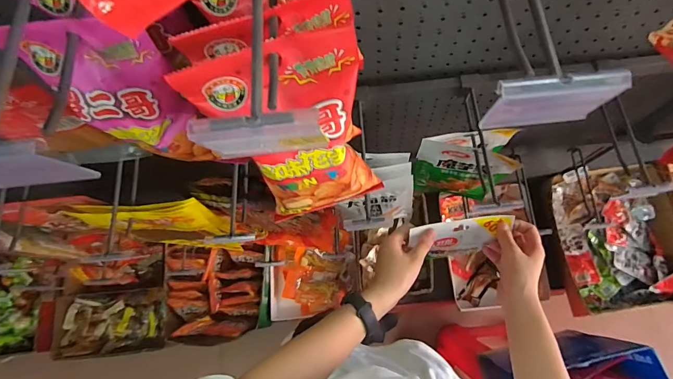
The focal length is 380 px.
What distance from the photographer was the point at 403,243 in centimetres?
53.8

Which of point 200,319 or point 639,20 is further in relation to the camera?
point 200,319

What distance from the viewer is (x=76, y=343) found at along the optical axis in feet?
3.991

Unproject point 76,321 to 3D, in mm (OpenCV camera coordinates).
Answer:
(-778, 397, 1236)

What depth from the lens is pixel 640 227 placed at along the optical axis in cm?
107.5

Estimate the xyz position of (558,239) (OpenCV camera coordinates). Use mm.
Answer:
(672, 150, 1090)

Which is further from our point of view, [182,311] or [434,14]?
[182,311]

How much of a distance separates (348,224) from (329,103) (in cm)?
22.9

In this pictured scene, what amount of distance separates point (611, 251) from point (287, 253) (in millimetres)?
979

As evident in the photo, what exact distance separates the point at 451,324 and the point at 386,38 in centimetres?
106.8

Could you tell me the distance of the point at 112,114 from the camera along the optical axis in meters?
0.308

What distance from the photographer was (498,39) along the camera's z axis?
1.576 feet

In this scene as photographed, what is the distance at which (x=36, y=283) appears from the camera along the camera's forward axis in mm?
1236

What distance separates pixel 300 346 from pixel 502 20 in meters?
0.452

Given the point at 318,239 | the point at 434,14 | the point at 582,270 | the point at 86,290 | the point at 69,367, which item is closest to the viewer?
the point at 434,14

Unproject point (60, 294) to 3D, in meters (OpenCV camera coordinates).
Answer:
(-0.807, 0.308, 1.209)

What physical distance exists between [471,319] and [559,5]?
103.6 centimetres

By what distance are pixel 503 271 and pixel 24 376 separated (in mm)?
2173

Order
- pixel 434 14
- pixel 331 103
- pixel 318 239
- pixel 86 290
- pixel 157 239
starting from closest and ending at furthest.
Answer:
1. pixel 331 103
2. pixel 434 14
3. pixel 157 239
4. pixel 318 239
5. pixel 86 290

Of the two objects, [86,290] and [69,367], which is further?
[69,367]

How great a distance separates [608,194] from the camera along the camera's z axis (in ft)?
3.660

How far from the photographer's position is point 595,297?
1098mm

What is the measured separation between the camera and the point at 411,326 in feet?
4.212
